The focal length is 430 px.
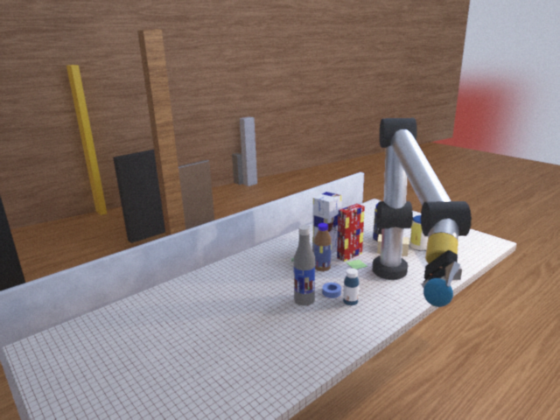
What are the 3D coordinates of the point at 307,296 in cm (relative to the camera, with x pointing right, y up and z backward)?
(7.7, -24.2, -120.4)

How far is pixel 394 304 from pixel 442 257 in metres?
0.34

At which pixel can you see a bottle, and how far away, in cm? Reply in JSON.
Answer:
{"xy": [351, 288], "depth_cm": 118.9}

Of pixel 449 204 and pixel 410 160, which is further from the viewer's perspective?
pixel 410 160

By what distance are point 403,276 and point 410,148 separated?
41.4 centimetres

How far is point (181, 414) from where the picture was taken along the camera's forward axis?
0.88 m

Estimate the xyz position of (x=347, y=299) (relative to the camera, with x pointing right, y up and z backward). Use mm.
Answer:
(191, -252, -1207)

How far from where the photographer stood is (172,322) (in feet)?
3.81

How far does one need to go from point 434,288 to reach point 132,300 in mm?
851

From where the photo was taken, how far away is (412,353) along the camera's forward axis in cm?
211.5

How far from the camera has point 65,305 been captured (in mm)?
1240

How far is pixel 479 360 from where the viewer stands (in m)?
2.05

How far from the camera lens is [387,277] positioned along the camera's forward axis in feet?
4.35

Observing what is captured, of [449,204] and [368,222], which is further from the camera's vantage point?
[368,222]

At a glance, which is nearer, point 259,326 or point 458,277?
point 259,326

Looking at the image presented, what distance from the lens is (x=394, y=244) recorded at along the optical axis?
1303 millimetres

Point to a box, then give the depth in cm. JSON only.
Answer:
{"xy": [326, 214], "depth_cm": 142.4}

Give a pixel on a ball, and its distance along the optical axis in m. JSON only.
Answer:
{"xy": [437, 292], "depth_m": 0.858}

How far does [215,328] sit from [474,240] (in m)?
1.00

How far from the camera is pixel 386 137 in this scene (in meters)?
1.22
